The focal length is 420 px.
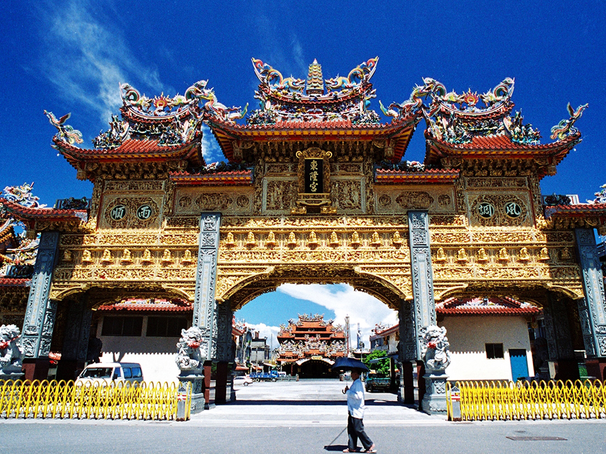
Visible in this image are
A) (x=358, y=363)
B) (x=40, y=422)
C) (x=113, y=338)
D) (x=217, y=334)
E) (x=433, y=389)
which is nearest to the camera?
(x=358, y=363)

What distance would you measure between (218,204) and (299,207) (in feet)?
9.24

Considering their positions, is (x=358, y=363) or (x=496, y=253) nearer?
(x=358, y=363)

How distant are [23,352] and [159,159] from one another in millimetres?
7312

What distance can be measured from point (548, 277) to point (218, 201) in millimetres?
11009

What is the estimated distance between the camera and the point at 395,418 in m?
11.1

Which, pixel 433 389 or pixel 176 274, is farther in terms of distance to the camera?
pixel 176 274

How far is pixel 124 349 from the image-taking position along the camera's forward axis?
70.0 ft

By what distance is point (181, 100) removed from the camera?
16037 mm

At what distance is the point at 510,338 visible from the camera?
67.4ft

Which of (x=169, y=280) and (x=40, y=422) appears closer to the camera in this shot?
(x=40, y=422)

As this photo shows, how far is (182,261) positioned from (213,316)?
215 cm

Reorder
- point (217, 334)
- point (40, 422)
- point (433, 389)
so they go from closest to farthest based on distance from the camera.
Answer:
point (40, 422)
point (433, 389)
point (217, 334)

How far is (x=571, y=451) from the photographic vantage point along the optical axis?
21.5 ft

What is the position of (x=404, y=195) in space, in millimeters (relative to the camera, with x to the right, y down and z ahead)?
(3467, -1063, 14368)

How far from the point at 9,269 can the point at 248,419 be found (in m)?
9.84

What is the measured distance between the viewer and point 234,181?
47.1 ft

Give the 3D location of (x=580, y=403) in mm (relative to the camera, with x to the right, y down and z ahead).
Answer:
(7330, 4666, 11029)

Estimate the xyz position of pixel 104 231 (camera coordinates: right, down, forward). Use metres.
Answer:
(-6.73, 0.15, 14.54)

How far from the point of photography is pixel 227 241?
46.1ft

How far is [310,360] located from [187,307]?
32.3m

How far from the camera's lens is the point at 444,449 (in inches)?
265

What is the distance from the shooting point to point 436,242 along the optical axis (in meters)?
13.7
